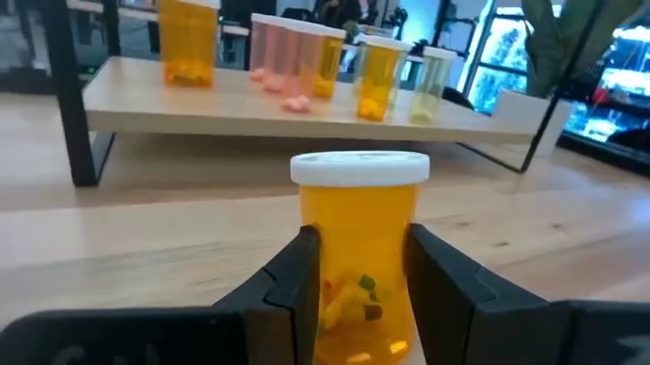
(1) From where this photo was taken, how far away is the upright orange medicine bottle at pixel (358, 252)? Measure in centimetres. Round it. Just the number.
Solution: 10
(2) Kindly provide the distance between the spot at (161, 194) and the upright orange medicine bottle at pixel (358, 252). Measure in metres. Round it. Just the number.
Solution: 0.14
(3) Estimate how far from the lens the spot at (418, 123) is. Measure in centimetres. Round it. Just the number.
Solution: 29
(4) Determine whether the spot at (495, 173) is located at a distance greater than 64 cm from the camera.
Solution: no
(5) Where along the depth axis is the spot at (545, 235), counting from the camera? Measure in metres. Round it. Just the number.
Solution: 0.22
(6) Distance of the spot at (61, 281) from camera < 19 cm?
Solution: yes
